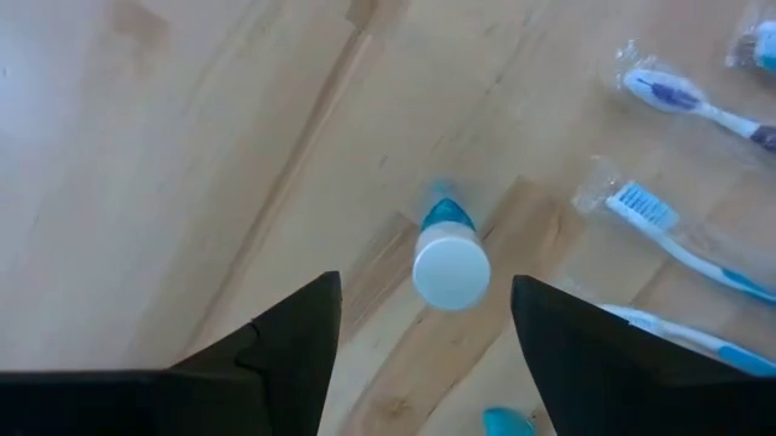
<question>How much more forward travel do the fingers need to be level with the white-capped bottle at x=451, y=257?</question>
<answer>6 mm.</answer>
